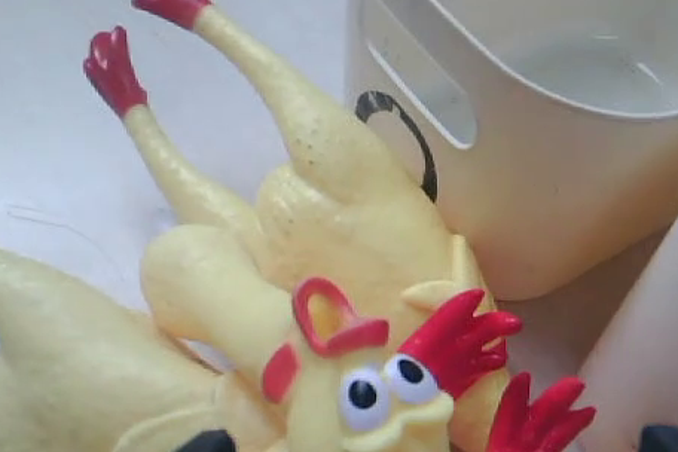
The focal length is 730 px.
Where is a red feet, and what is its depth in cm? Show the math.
Position in the image: (109, 69)
Opposite edges: (91, 81), (133, 67)
Apparent span = sqrt((133 - 91)^2 + (81 - 67)^2) = 44 px
Actual span ≈ 2.0 cm
Distance = focal length * actual span / apparent span = 730 * 2.0 / 44 = 33.2 cm
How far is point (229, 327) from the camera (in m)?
0.231
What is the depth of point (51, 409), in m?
0.223
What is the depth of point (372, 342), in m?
0.157
